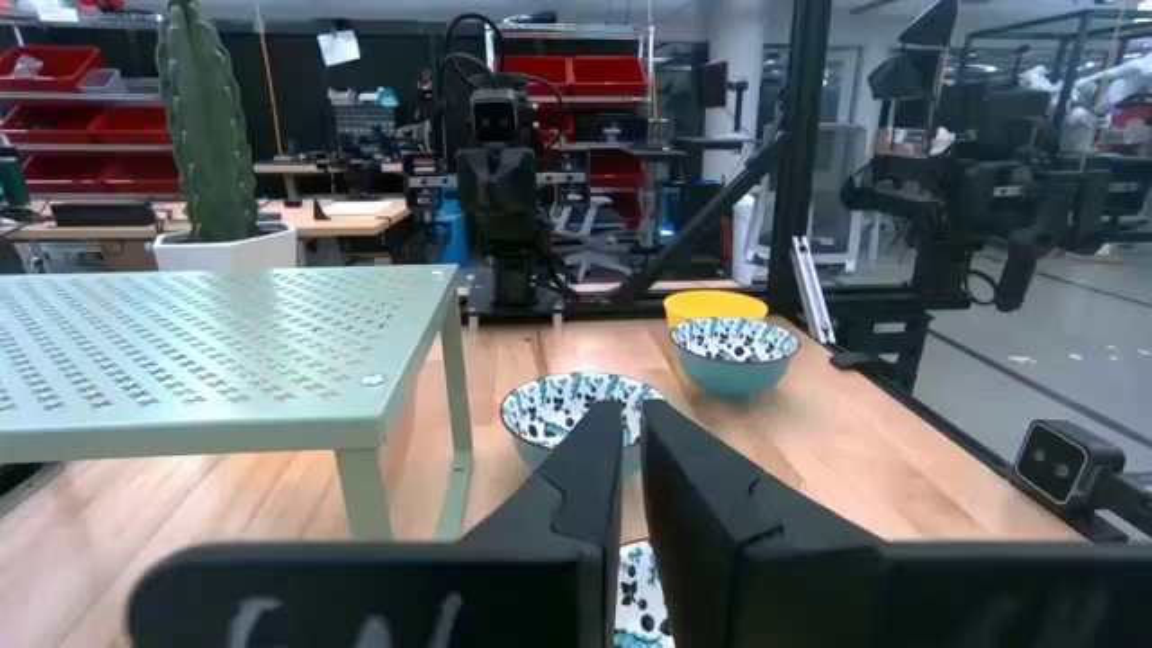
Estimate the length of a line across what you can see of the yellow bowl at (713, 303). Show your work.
Real size ≈ 11.4 cm
Opposite edges: (667, 310), (760, 302)
Size in pixels = sqrt((760 - 667)^2 + (310 - 302)^2) = 93 px
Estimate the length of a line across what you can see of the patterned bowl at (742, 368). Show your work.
Real size ≈ 9.4 cm
Opposite edges: (679, 360), (789, 360)
Size in pixels = 789 - 679 = 110 px
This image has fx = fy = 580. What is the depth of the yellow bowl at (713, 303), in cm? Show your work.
Depth = focal length * real size / size in pixels = 580 * 11.4 / 93 = 71.1 cm
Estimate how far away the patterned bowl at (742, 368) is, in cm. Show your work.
Depth = focal length * real size / size in pixels = 580 * 9.4 / 110 = 49.6 cm
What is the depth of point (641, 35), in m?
4.45
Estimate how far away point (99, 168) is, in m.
3.51
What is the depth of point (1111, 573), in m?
0.04
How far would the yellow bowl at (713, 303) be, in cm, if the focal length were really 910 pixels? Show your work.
Depth = focal length * real size / size in pixels = 910 * 11.4 / 93 = 111.5 cm
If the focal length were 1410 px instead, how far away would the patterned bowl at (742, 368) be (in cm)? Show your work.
Depth = focal length * real size / size in pixels = 1410 * 9.4 / 110 = 120.5 cm
